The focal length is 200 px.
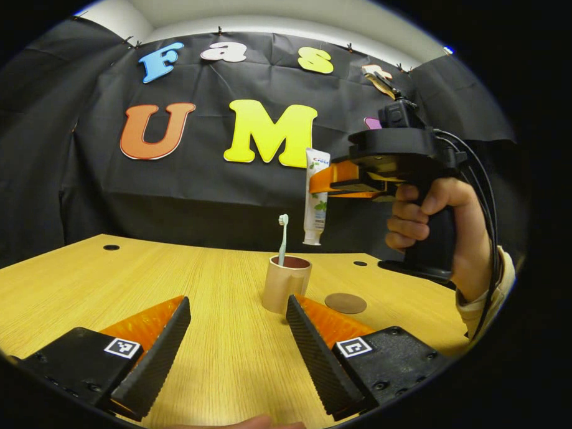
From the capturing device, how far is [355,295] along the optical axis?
388 millimetres

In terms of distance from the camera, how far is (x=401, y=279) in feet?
1.61

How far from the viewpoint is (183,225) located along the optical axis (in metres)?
0.60

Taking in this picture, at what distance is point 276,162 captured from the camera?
2.229ft

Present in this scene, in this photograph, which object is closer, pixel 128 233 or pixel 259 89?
pixel 128 233

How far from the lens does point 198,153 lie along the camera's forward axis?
0.60 meters

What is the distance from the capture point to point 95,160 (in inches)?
17.87

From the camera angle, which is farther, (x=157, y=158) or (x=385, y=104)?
(x=385, y=104)

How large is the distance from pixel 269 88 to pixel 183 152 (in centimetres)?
46.7

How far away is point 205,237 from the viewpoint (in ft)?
2.06

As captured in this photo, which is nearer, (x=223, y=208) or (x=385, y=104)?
(x=223, y=208)

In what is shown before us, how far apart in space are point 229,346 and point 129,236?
610 mm

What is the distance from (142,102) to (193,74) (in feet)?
0.85

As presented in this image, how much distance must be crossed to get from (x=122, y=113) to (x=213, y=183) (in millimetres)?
535

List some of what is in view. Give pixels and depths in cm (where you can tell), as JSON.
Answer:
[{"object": "upright white toothbrush", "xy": [283, 239]}, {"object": "round brown coaster", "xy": [345, 302], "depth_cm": 35.0}, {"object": "tan cylindrical cup", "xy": [285, 284], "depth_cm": 28.6}, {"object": "light wooden desktop", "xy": [93, 283], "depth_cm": 20.1}, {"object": "white toothpaste tube", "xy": [316, 198]}]

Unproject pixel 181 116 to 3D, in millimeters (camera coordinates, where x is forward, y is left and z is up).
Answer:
(576, 359, 423)

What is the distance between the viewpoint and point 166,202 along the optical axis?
1.872 ft

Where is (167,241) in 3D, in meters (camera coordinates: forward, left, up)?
(0.589, 0.404, -0.108)
